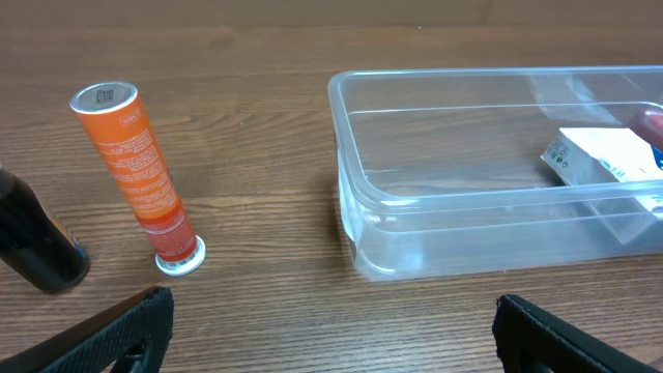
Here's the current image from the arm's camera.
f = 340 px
Prompt: Is the dark brown bottle to your left, gripper-wise?
Response: yes

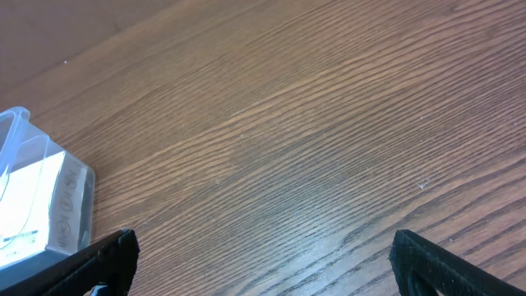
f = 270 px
Prompt: Is the container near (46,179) to your left, gripper-wise?
Response: yes

